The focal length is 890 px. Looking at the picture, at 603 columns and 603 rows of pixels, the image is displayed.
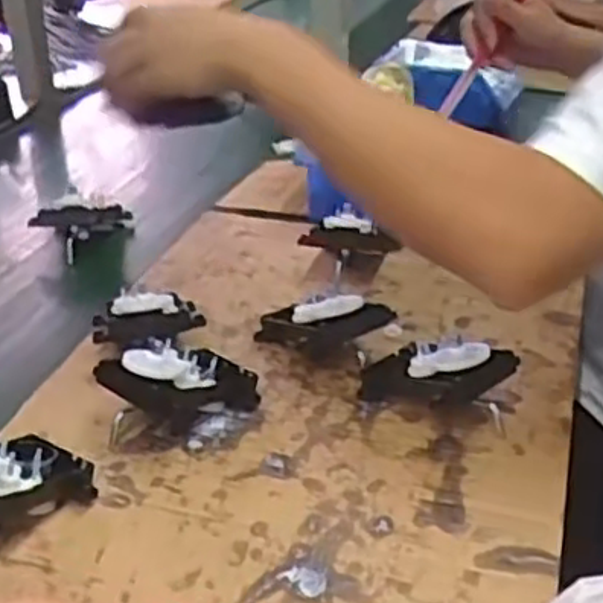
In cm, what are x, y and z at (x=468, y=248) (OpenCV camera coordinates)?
(10.1, -3.2, 53.6)

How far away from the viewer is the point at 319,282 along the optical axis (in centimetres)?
82.9

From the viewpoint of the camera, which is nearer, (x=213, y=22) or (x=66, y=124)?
(x=213, y=22)

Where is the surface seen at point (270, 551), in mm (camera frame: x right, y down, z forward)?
(-18, 147, 523)

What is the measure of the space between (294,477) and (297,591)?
0.321ft

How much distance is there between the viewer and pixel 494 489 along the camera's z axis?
56.5cm

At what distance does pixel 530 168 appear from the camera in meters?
0.536

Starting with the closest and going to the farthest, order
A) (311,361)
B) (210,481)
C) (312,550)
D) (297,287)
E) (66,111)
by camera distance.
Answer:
(312,550)
(210,481)
(311,361)
(297,287)
(66,111)

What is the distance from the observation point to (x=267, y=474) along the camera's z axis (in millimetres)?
584

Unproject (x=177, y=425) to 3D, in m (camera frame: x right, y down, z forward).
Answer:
(-0.085, 0.085, 0.615)

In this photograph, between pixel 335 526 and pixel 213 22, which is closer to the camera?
pixel 335 526

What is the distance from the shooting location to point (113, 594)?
1.639 feet

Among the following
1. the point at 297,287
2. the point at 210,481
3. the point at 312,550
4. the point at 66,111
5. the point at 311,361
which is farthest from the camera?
the point at 66,111

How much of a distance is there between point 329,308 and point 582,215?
0.218m

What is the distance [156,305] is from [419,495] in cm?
26.0

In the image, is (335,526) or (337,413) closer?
(335,526)

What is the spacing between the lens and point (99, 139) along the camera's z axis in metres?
1.414

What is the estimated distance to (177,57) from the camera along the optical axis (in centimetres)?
64.8

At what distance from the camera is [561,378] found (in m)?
0.675

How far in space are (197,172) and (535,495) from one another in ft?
2.795

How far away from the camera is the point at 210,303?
0.782 m

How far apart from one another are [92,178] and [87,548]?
1000 mm

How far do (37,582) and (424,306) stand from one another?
391mm
